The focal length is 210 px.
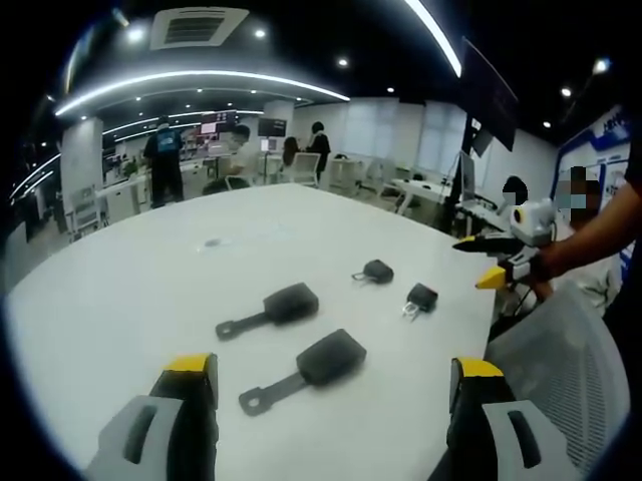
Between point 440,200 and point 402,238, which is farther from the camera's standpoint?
point 440,200

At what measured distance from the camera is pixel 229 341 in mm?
255

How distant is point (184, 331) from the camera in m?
0.249

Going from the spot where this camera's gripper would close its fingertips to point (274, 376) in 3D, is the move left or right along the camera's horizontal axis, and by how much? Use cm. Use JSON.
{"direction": "left", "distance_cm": 7.2}

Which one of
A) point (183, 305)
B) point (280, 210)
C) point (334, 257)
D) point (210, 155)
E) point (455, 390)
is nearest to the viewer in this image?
point (455, 390)

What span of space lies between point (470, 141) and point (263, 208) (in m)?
0.983

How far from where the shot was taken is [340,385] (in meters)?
0.222

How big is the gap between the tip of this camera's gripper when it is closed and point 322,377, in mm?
119

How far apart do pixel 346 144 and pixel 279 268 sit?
540.1cm

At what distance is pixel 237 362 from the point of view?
229 mm

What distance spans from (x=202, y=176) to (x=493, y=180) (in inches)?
193.40

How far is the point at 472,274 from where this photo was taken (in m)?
0.489

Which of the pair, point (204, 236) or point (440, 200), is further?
point (440, 200)

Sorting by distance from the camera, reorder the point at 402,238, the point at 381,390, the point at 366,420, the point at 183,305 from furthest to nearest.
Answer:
the point at 402,238
the point at 183,305
the point at 381,390
the point at 366,420

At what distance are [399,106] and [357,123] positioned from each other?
120.2 cm

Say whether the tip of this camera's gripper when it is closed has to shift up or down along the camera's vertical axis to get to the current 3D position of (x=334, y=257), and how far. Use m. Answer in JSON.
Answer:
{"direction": "up", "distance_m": 0.061}

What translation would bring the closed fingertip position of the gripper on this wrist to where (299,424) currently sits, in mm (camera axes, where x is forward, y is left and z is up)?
(57, 37, -116)

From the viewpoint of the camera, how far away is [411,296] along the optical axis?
36.2cm

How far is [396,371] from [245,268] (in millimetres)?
338

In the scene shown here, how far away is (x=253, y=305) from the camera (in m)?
0.324

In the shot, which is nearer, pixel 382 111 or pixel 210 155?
pixel 210 155

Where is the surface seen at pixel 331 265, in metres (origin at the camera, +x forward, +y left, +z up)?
(0.458, -0.001, -0.015)

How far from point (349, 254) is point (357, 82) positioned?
210.73 inches

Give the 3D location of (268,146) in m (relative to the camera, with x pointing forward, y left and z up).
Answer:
(3.609, 1.220, 2.174)

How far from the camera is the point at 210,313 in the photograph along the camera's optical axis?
29.2 cm

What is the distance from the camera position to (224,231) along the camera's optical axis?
554 mm

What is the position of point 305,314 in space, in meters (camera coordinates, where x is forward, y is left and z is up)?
(0.318, 0.039, -0.086)
